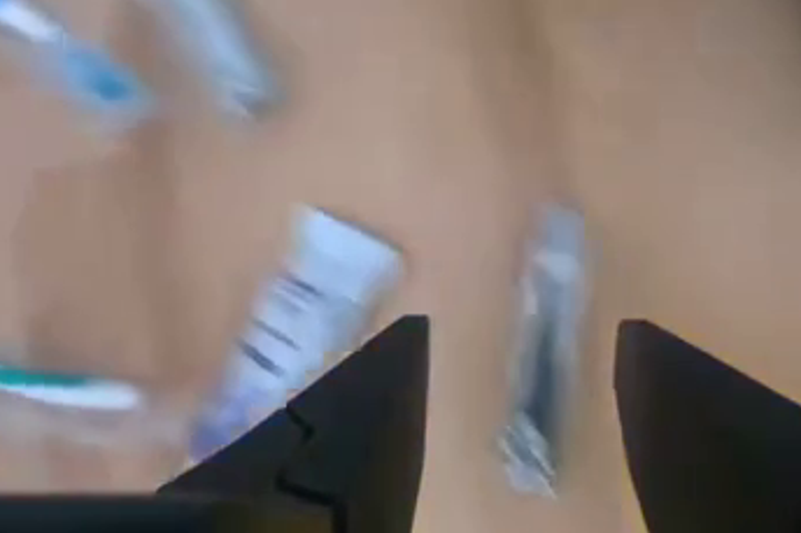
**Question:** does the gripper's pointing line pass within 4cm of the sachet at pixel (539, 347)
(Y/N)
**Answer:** N

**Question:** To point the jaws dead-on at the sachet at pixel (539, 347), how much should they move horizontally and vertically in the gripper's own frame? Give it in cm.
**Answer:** You'd move 1.0cm right and 5.6cm down.

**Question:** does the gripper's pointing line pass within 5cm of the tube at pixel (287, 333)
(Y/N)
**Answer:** N

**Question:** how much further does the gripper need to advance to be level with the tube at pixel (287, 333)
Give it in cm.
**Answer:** Looks like 9.8cm.

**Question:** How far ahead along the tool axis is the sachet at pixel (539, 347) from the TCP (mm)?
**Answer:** The sachet at pixel (539, 347): 95mm.

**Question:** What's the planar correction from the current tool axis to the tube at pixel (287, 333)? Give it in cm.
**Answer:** Go 6.3cm left and 5.3cm down.

